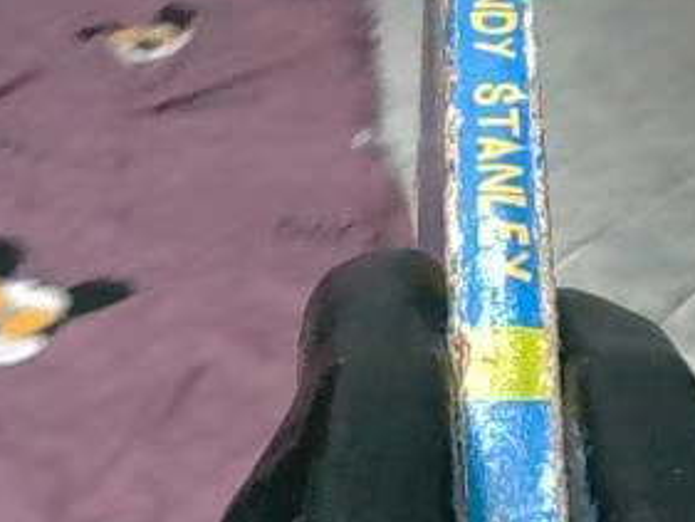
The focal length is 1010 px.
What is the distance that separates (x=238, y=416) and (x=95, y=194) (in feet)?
0.92

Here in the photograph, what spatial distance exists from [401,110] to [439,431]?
0.92m

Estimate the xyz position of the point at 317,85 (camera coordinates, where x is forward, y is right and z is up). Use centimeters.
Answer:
(93.4, -2.6, 16.4)

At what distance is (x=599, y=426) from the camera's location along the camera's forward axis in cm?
7.2

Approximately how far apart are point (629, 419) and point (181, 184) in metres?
0.73

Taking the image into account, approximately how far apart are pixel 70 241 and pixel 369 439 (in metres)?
0.68

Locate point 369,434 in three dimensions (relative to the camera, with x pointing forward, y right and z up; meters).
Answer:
(0.070, 0.002, -0.012)

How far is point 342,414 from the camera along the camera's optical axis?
7.2 centimetres

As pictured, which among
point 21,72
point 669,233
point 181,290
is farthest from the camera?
point 21,72

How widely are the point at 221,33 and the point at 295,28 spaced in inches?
3.01

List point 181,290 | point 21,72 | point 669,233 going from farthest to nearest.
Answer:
point 21,72, point 669,233, point 181,290

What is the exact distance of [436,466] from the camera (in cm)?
6.8

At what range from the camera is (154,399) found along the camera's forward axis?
23.05 inches

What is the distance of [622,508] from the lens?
6.4 centimetres

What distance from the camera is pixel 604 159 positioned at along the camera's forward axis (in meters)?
0.90

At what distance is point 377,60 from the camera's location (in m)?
1.07

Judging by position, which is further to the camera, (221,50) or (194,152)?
(221,50)

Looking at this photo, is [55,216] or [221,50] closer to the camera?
[55,216]

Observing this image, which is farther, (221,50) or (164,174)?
(221,50)

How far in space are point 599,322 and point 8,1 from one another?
1085mm

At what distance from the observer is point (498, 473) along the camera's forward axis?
0.238 ft

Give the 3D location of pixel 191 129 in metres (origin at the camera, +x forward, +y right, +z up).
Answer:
(0.861, -0.131, 0.112)

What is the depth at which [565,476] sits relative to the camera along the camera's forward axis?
2.83 inches
